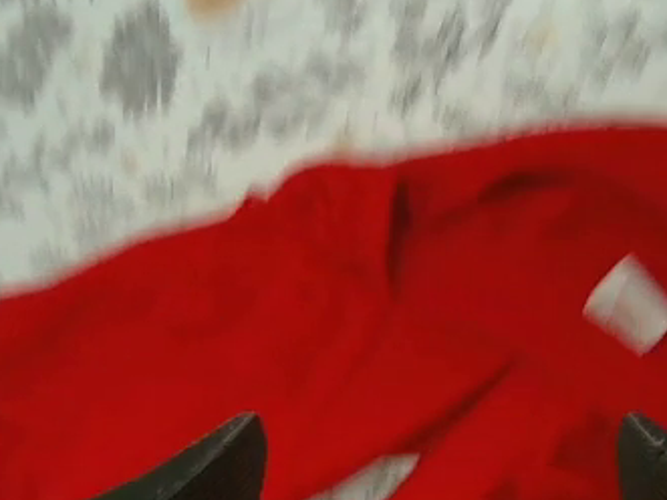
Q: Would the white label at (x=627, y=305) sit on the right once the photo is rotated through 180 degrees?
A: No.
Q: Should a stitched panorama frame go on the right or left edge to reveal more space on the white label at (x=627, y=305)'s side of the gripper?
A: Right.
